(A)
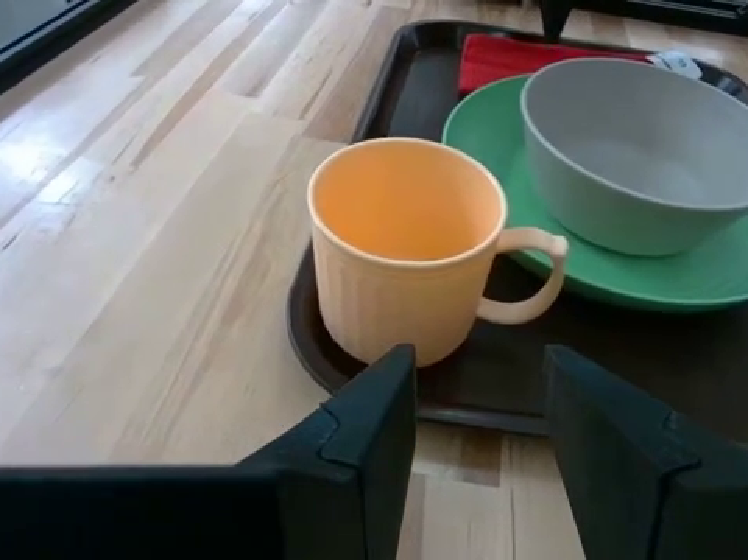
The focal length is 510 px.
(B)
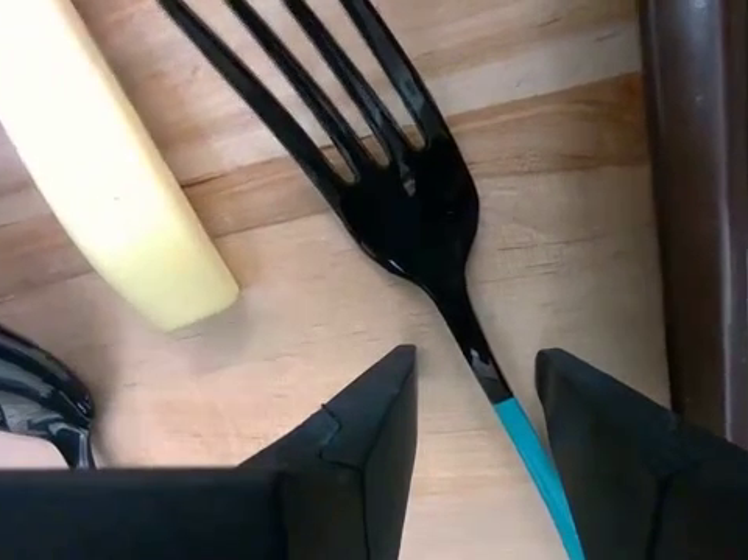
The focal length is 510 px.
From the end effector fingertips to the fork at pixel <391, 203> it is 1.7 inches.
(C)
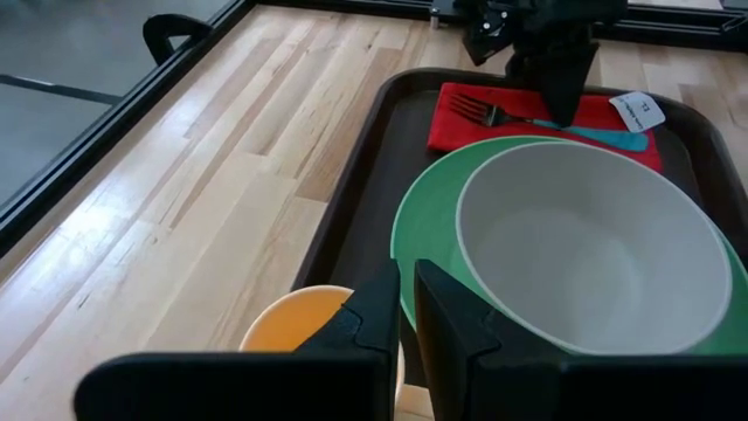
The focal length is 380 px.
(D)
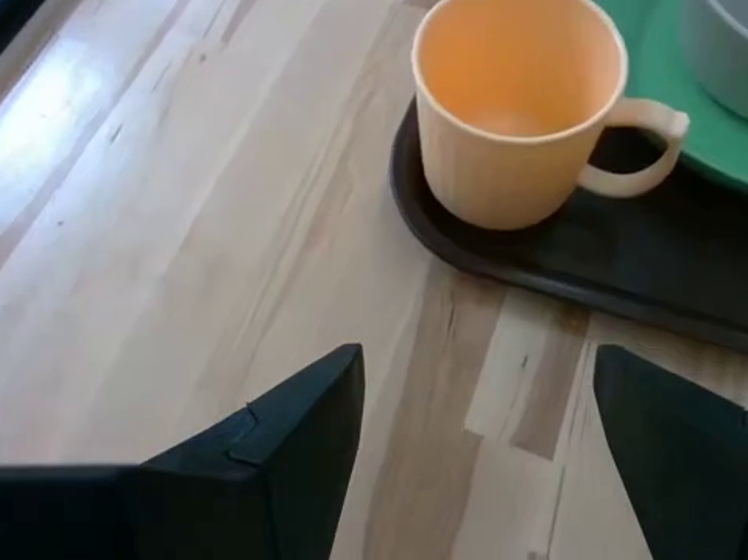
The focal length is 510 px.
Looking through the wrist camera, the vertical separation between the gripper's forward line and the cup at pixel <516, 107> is 2.0 inches up.
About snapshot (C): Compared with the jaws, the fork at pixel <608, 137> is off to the right.
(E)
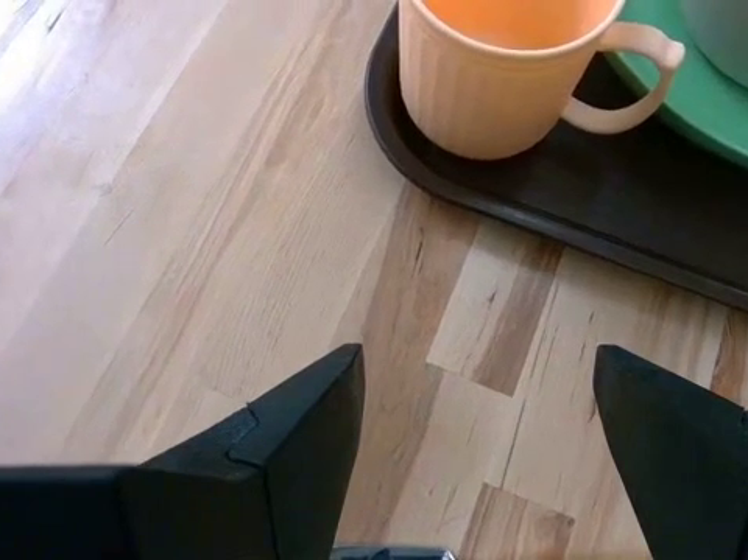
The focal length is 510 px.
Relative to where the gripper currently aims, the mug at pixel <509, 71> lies 0.5 inches right and 2.6 inches up.
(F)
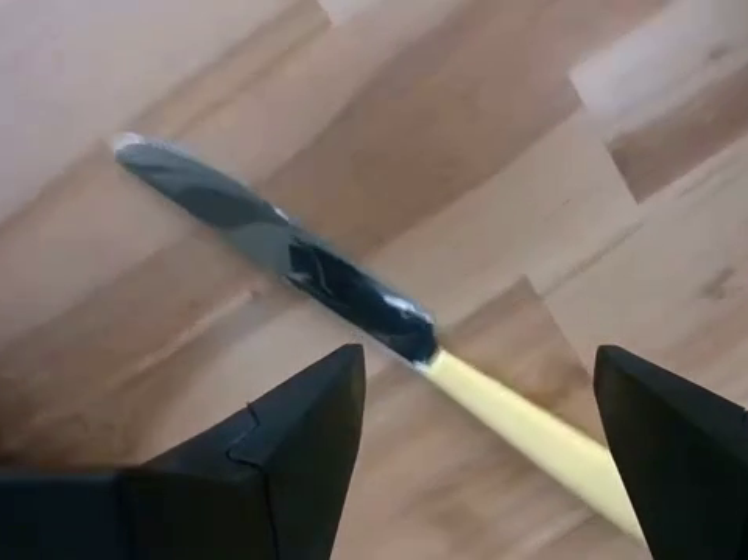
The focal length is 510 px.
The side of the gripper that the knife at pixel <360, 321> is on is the left.
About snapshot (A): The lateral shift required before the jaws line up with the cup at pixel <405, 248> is 1.2 inches left.
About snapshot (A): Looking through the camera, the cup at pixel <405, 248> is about 11.1 inches away.
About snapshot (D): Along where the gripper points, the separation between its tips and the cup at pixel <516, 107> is 7.5 inches.
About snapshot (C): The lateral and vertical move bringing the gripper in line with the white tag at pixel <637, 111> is 10.4 inches right and 0.8 inches up.
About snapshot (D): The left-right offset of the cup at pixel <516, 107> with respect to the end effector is 1.1 inches right.
